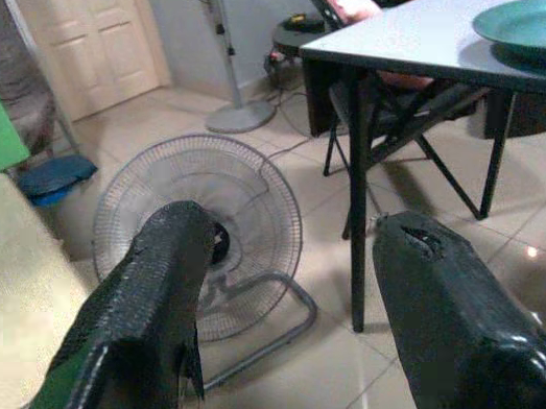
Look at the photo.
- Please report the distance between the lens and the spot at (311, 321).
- 1039 millimetres
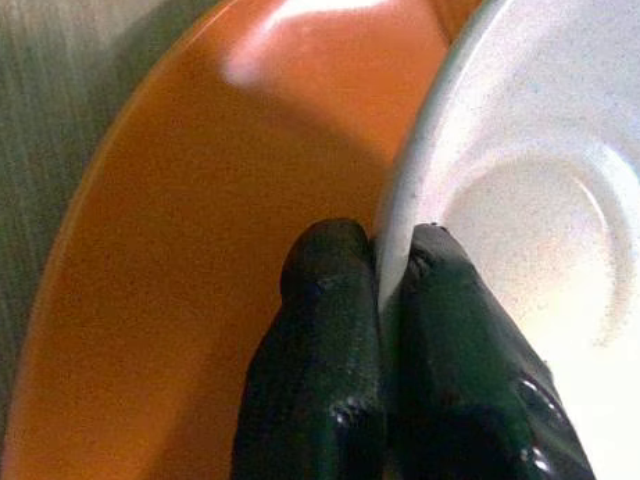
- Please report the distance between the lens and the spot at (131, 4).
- 137 millimetres
